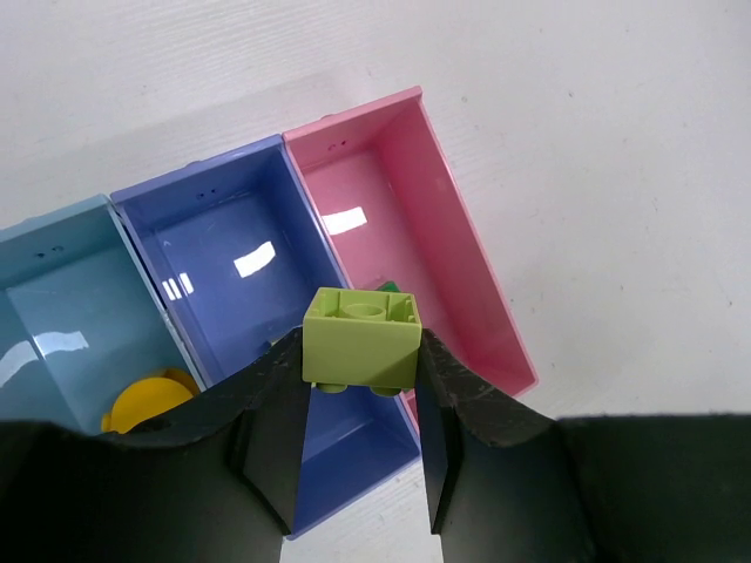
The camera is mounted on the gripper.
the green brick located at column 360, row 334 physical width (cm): 3.1
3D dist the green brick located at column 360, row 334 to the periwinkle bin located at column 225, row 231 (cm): 16.8
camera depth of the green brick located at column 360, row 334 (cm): 12.3
